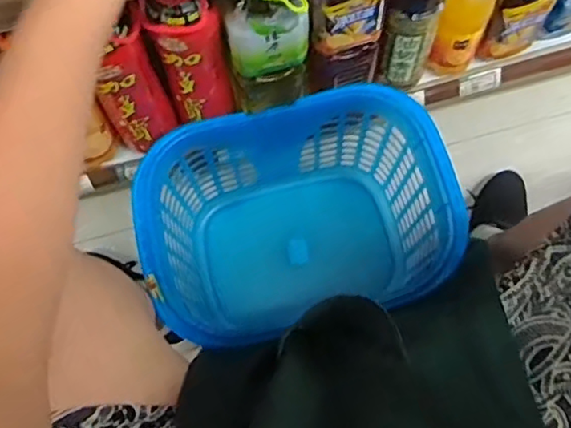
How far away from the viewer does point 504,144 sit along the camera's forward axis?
45.60 inches

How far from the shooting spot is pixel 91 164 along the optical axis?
87.6cm

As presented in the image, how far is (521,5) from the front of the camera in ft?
2.728

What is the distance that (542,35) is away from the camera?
939 millimetres

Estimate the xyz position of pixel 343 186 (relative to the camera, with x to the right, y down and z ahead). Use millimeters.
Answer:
(102, -49, 1048)

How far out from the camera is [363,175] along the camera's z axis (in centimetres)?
102.4

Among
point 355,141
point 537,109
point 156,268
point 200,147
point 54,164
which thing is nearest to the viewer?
point 54,164

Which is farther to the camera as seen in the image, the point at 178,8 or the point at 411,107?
the point at 411,107

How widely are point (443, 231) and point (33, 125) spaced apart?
58.5cm

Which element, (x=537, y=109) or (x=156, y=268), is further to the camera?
(x=537, y=109)

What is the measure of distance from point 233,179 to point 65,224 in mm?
637

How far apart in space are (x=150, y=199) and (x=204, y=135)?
124 mm

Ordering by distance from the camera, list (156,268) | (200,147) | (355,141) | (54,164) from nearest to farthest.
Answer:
(54,164) < (156,268) < (200,147) < (355,141)

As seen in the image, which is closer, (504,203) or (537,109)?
(504,203)

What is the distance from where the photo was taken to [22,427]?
299mm

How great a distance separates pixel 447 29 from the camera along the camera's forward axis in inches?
33.11

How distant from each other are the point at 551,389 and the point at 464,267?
0.913 ft

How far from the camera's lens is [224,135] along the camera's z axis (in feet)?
2.791

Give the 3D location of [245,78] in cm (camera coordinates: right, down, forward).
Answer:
(-5.3, -17.6, 78.3)

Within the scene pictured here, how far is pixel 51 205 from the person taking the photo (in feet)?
1.075

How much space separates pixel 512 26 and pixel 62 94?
725 mm

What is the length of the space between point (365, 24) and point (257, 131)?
0.716 feet

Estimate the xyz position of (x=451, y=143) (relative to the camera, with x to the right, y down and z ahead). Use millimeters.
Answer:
(332, -140, 1189)
